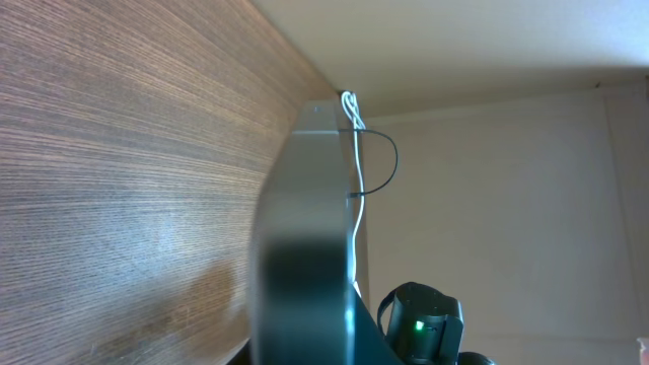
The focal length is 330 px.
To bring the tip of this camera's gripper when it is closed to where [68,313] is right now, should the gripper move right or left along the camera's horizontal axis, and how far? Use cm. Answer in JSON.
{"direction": "left", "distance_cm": 16.2}

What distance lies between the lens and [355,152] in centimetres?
93.6

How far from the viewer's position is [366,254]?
1004 millimetres

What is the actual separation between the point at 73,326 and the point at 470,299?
0.926m

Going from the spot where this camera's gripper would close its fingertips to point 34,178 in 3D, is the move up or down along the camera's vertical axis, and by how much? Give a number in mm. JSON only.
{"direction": "up", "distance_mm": 37}

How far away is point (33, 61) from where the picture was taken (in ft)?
0.654

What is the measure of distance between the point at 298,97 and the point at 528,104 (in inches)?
26.34

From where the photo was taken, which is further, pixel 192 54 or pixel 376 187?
pixel 376 187

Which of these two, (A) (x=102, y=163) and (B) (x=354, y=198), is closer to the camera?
(A) (x=102, y=163)

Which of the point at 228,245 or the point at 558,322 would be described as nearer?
the point at 228,245

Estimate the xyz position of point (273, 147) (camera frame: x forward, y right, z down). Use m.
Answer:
(0.475, -0.075, -0.052)

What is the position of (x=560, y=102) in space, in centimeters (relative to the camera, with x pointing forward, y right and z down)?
(85.2, 61.5, -21.1)

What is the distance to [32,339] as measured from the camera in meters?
0.189

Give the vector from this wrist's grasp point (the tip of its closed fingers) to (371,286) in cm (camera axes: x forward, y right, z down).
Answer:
(91.8, 14.4, 28.3)

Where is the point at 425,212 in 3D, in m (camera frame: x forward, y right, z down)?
(0.962, 0.293, 0.084)

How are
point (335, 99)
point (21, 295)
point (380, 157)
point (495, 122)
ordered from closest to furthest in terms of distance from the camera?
point (21, 295)
point (335, 99)
point (495, 122)
point (380, 157)

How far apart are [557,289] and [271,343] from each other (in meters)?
1.022

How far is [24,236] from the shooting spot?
0.618 feet

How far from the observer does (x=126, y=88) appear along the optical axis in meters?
0.257

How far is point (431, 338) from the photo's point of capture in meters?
0.315

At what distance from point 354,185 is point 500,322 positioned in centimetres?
54.2

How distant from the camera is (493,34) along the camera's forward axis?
0.576m

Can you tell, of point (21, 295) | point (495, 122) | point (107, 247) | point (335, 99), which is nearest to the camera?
point (21, 295)

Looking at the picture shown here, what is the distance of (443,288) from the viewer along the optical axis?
93.4cm

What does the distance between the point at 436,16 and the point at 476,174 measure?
0.530 m

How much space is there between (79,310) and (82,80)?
0.156 metres

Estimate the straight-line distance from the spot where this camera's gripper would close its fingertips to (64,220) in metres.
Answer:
0.201
